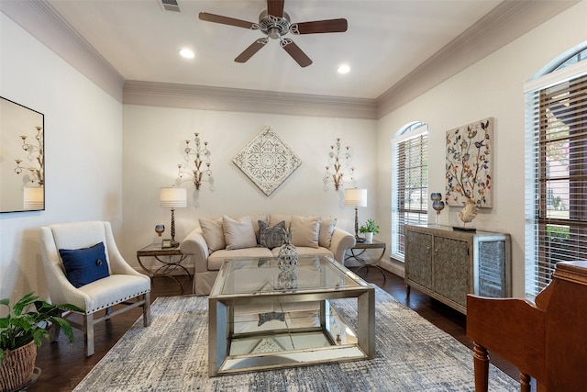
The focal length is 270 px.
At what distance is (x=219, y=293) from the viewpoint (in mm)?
1876

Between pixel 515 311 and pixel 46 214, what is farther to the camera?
pixel 46 214

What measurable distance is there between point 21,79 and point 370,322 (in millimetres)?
3376

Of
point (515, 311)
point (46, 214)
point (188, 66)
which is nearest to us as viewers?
point (515, 311)

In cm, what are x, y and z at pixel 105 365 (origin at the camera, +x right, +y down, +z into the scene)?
(-133, 120, 188)

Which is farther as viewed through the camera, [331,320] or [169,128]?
[169,128]

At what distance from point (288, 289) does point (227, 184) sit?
105 inches

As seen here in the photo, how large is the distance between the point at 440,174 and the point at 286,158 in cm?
228

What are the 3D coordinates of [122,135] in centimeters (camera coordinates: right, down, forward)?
(-257, -91, 402)

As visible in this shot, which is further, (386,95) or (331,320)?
(386,95)

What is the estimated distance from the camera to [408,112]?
3.90m

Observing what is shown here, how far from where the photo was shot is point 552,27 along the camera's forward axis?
2.06 metres

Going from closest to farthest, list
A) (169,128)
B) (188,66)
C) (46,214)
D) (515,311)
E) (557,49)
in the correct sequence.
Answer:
(515,311)
(557,49)
(46,214)
(188,66)
(169,128)

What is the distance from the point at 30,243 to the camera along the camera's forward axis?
89.7 inches

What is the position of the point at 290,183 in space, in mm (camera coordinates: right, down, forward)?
(-54, -215, 4477)

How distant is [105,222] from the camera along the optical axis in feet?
9.07

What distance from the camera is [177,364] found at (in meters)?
1.90

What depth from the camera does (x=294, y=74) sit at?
146 inches

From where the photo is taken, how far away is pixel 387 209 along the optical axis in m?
4.48

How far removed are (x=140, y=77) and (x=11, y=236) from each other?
268cm

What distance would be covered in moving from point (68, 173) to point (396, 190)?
4.32m

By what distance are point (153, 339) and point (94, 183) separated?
2119 mm

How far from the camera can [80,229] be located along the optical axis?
2469 mm
